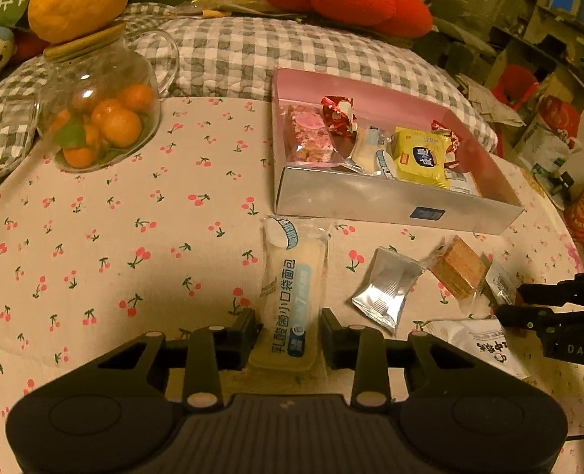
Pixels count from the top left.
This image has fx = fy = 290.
Calculate the distance from the cracker pack at [458, 270] to point [463, 101].
A) 11.7 cm B) 20.0 cm C) 34.3 cm

C) 34.3 cm

If you stretched a string from the silver sachet at [386, 288] straight to the grey checked pillow at [249, 52], how long would it be?
A) 15.5 cm B) 30.8 cm

B) 30.8 cm

Who is nearer to the camera, the silver sachet at [386, 288] or the grey checked pillow at [249, 52]?
A) the silver sachet B) the grey checked pillow

A) the silver sachet

Depth reading at the cracker pack at [458, 270]?
A) 18.7 cm B) 13.1 cm C) 9.2 cm

A) 18.7 cm

how far is it point [81, 245] to point [255, 410]
A) 36.2 cm B) 19.4 cm

B) 19.4 cm

Which has the larger depth value, point [216, 120] or point [318, 184]?
A) point [216, 120] B) point [318, 184]

A) point [216, 120]

need distance point [216, 120] to point [318, 184]
A) 25.4 cm B) 16.3 cm

B) 16.3 cm

What's the length of the vector from point [452, 432] to point [403, 160]?
A) 168.5 cm B) 89.3 cm C) 47.3 cm D) 25.0 cm

D) 25.0 cm

